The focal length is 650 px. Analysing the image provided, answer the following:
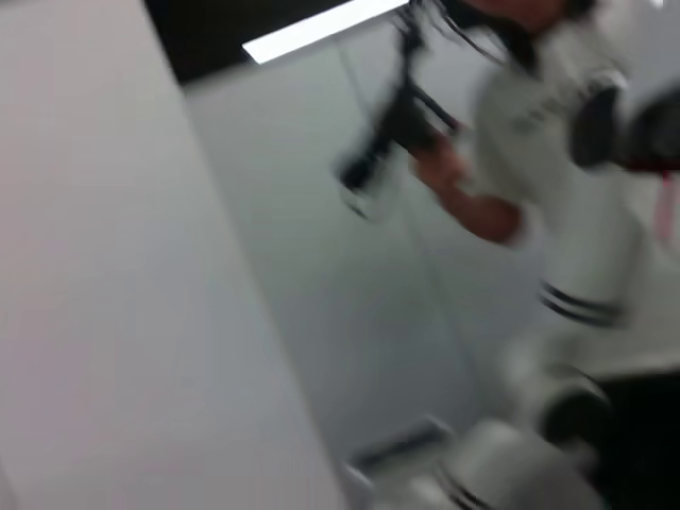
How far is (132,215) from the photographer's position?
33.92 inches

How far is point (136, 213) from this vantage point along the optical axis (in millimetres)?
863

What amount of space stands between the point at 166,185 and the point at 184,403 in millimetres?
292

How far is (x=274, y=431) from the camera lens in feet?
2.884

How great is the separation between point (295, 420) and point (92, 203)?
396 mm

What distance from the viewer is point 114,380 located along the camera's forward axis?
2.729 ft

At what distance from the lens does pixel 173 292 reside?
0.864 metres

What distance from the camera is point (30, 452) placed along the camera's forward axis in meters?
0.799

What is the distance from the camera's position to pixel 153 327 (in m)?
0.852

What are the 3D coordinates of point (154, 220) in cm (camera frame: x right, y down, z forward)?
(-23.8, -5.0, 86.8)

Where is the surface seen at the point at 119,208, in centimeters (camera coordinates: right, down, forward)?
(-28.1, -6.5, 85.9)

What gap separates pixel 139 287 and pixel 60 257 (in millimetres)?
104

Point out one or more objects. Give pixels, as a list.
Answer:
- person (530, 137)

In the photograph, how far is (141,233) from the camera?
2.828 ft

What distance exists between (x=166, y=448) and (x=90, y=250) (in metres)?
0.275
